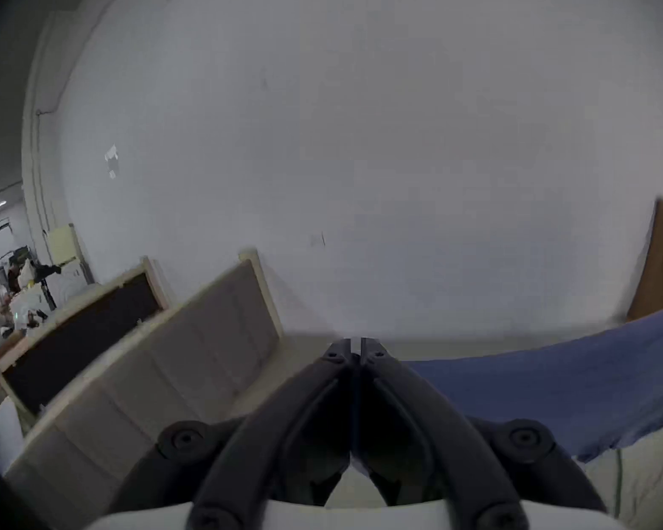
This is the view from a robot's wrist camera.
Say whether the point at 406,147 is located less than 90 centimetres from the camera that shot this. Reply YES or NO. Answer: YES.
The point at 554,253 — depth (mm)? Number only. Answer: 512
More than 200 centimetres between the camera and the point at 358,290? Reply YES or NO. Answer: NO.
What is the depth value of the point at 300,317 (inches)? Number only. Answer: 37.5
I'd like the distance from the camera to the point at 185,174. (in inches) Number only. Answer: 33.5
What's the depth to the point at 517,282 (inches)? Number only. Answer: 23.4
